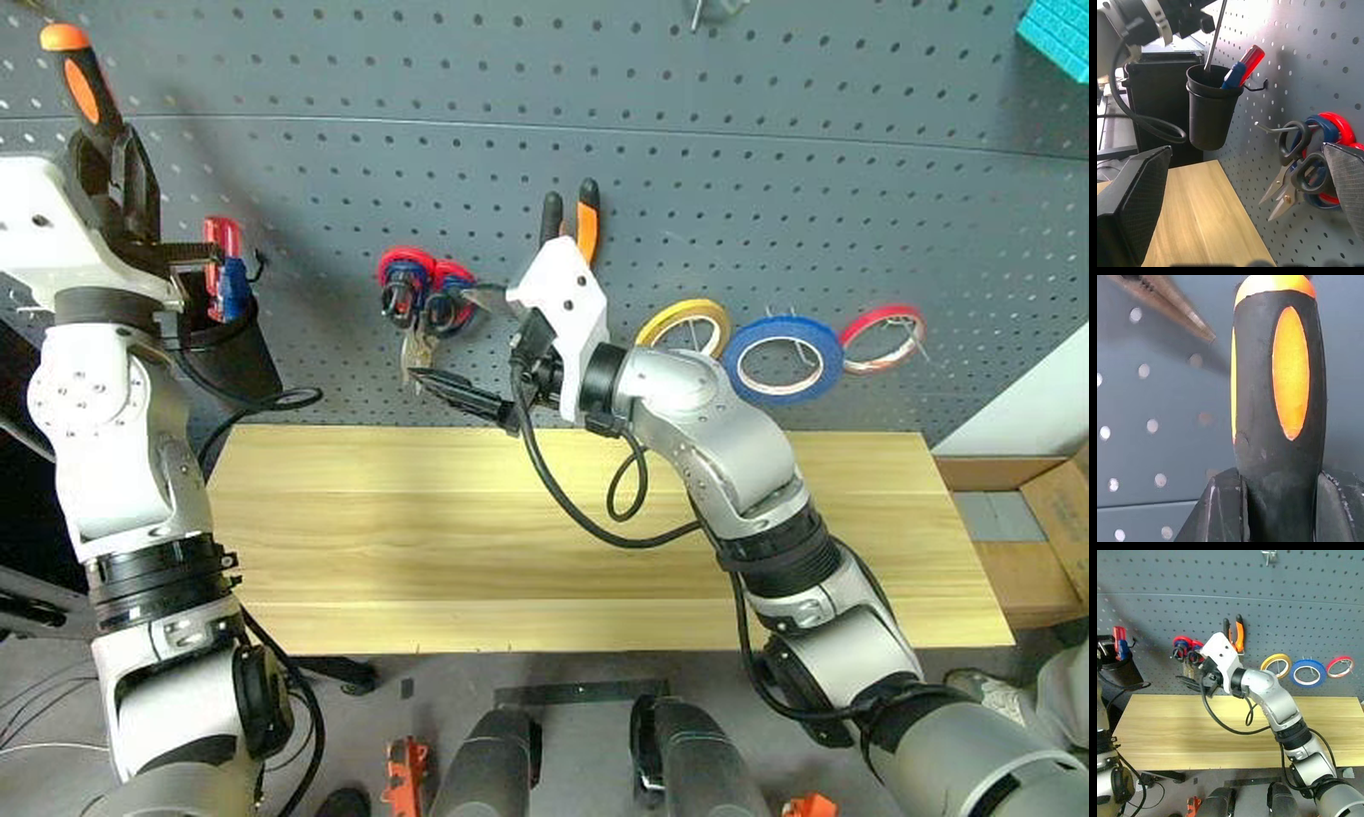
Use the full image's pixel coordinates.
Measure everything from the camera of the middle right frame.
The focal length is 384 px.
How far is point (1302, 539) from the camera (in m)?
0.09
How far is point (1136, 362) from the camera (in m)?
0.18
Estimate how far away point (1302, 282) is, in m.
0.09
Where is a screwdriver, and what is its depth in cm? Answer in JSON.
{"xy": [1278, 398], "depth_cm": 8.7}
